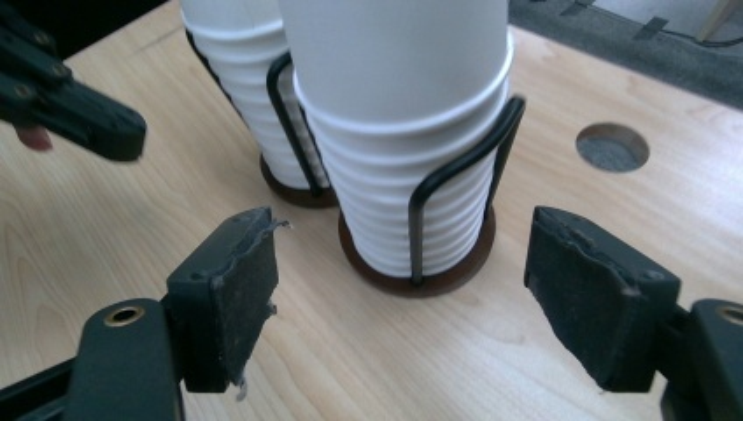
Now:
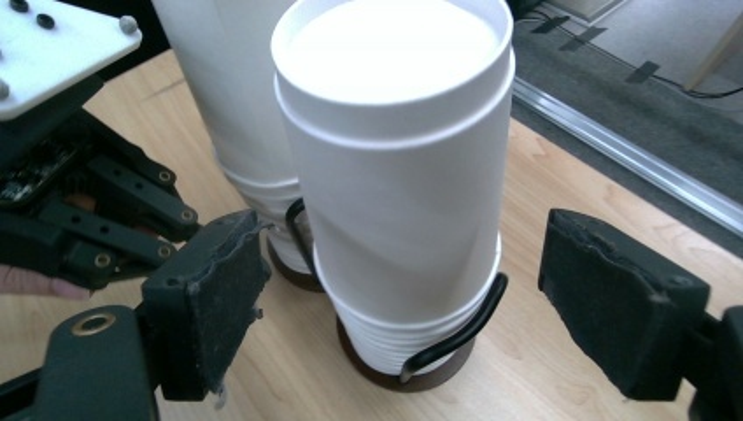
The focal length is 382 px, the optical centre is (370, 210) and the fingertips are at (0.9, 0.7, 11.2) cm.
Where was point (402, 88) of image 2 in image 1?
out of view
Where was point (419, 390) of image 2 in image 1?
[436, 294]
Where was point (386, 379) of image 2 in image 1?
[397, 283]
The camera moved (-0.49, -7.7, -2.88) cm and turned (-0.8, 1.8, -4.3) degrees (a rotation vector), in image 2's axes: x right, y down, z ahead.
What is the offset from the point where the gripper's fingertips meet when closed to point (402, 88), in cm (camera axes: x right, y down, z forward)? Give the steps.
Same point in image 1: out of view, so can't triangulate
Depth ≈ 8.9 cm
Right of the camera = (x - centre x) · depth / focal length = (402 - 370) · 8.9 / 382 = 0.7 cm
Down from the camera = (y - centre y) · depth / focal length = (88 - 210) · 8.9 / 382 = -2.8 cm
Offset = (right, down, depth) - fingertips = (0.7, -2.8, 8.9) - (0.9, 0.7, 11.2) = (-0.2, -3.5, -2.3) cm
Between the fingers? no
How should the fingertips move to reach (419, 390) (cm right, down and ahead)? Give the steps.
Same point in image 1: (436, 294)
Lens distortion: small
With the camera's turn undone = (436, 294) rotated by (0.8, -1.8, 4.3) degrees = (417, 292)
Shift in y = 292 - 390 = -98 px
Pixels from centre = 292 - 210 = 82 px
Depth = (focal length · move down - pixels from centre · move ahead) / shift = (382 · (-7.7) - 82 · (-2.88)) / (-98) = (-2941.4 - (-236.16)) / (-98) = -2705.24 / (-98) = 27.6 cm
Right of the camera = (x - centre x) · depth / focal length = (419 - 370) · 27.6 / 382 = 3.5 cm
Down from the camera = (y - centre y) · depth / focal length = (390 - 210) · 27.6 / 382 = 13.0 cm
Offset = (right, down, depth) - fingertips = (3.5, 13.0, 27.6) - (0.9, 0.7, 11.2) = (2.6, 12.3, 16.4) cm
Between the fingers? no
